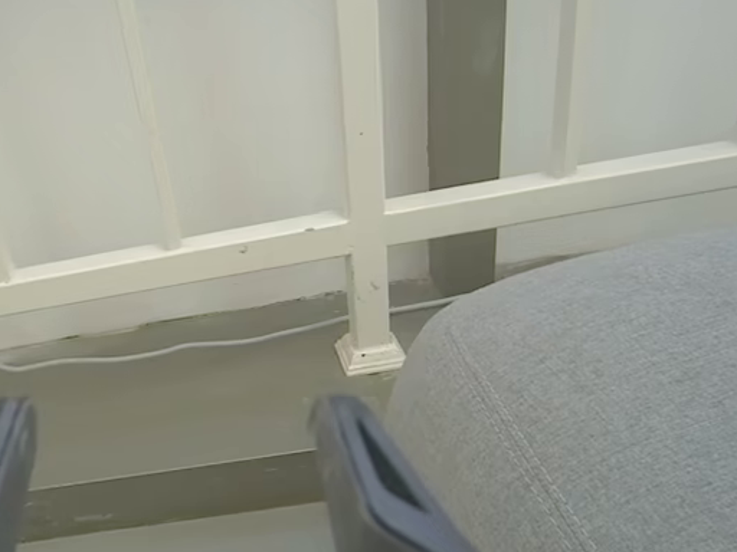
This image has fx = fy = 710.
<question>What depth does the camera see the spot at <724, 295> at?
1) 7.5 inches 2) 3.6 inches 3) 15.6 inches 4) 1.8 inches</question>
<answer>3) 15.6 inches</answer>
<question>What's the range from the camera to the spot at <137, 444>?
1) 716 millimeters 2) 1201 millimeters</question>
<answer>1) 716 millimeters</answer>
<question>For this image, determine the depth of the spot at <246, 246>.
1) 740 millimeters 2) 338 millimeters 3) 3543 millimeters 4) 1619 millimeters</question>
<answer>1) 740 millimeters</answer>
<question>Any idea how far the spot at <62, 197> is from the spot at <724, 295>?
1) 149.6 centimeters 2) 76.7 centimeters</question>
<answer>2) 76.7 centimeters</answer>
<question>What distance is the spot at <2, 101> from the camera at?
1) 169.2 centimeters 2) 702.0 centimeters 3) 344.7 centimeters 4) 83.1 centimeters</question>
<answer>4) 83.1 centimeters</answer>
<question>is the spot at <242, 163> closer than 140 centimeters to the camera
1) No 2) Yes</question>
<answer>2) Yes</answer>
